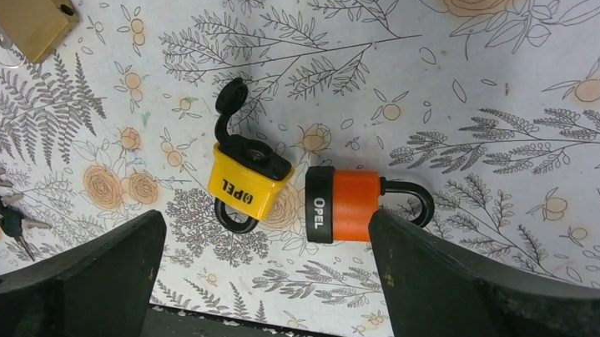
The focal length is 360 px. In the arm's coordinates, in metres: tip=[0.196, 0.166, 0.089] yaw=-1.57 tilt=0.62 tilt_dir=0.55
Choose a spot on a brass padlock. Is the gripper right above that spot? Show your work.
Brass padlock: at (27, 2)
Spot straight below the gripper: (313, 159)
Offset right in the image ~ -0.191 m
Offset up in the image ~ 0.094 m
Image right, in the arm's axes = (cos(yaw), sin(yaw)) = (cos(-1.57), sin(-1.57)) = (0.001, -1.000)
Image up, in the arm's axes = (-sin(yaw), cos(yaw)) = (1.000, 0.001)
Move = offset right * image right + offset up * image up = -0.191 * (0.001, -1.000) + 0.094 * (1.000, 0.001) = (0.094, 0.191) m
Target = tip + move = (0.196, 0.166) + (0.094, 0.191) = (0.290, 0.357) m
Length of the move = sqrt(0.094**2 + 0.191**2) = 0.213 m
Lined up (within 0.02 m)? 0.213 >= 0.02, so no
